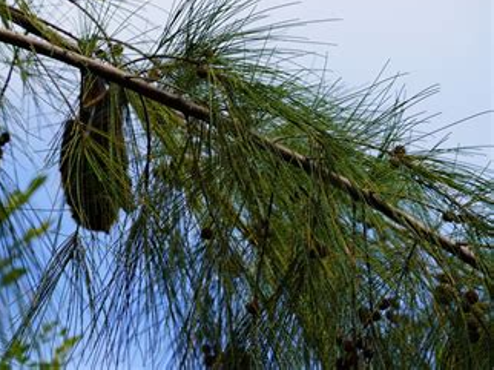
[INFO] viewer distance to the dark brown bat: 2.22 m
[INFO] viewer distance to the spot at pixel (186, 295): 2.15 m
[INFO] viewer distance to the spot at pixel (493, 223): 2.14 m
